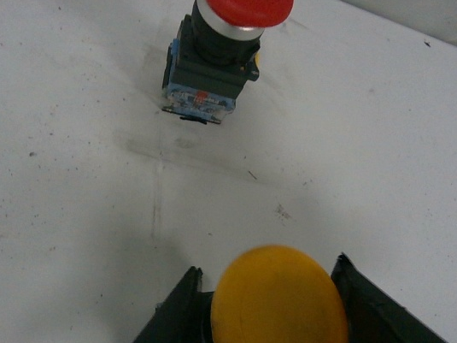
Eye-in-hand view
Suppose the image is rotated 180 degrees. Which of the red-capped button seen at (243, 5) or the yellow cap seen at (279, 322) would end up nearer the top edge?
Answer: The yellow cap.
In a depth map where nearer surfaces are rendered brighter, which of the red-capped button seen at (243, 5) or the yellow cap seen at (279, 322) would appear brighter?
Answer: The yellow cap.
